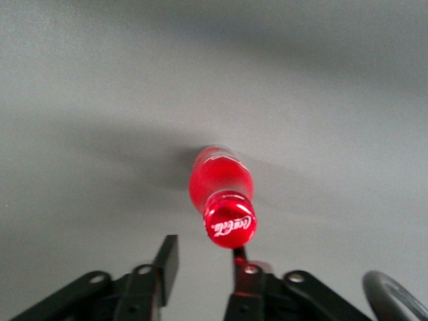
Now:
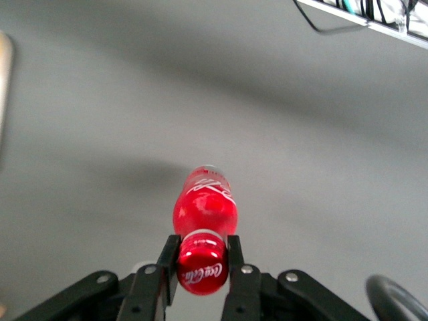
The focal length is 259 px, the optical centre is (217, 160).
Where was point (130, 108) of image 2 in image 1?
[41, 70]
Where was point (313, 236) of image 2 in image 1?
[352, 258]
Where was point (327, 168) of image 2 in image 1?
[375, 153]
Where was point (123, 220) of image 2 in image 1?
[58, 247]
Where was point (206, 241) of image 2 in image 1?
moved
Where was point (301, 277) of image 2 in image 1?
on the gripper
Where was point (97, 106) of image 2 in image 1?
out of view
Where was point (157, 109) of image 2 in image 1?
[85, 70]
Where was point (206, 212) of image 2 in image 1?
moved
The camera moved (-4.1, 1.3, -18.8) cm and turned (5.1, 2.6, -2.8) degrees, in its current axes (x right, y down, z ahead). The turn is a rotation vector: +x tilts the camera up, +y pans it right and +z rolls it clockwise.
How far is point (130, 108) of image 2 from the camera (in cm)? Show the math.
Match in image 1: (41, 70)
Lens distortion: small
Corrected for the turn = (41, 70) rotated by (-5.1, -2.6, 2.8) degrees = (33, 84)
Shift in x = 33 - 130 = -97 px
Pixels from centre = 33 - 217 = -184 px
Depth = (focal length × move right - pixels from centre × move ahead) / shift = (259 × (-4.1) - (-184) × (-18.8)) / (-97) = (-1061.9 - 3459.2) / (-97) = -4521.1 / (-97) = 46.6 cm
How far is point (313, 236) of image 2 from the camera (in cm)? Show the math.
Match in image 1: (352, 258)
Lens distortion: small
Corrected for the turn = (352, 258) rotated by (-5.1, -2.6, 2.8) degrees = (337, 289)
Shift in y = 289 - 236 = 53 px
Pixels from centre = 289 - 160 = 129 px
Depth = (focal length × move down - pixels from centre × move ahead) / shift = (259 × 1.3 - 129 × (-18.8)) / 53 = (336.7 - (-2425.2)) / 53 = 2761.9 / 53 = 52.1 cm
